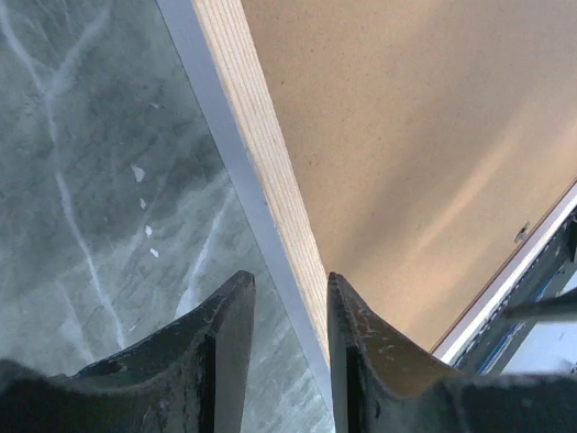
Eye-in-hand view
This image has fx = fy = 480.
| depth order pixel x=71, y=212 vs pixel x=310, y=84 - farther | Pixel x=310, y=84. |
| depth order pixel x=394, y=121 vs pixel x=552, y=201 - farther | Pixel x=552, y=201. |
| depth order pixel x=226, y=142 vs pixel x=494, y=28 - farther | Pixel x=494, y=28. |
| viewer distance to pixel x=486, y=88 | 25.8 centimetres. |
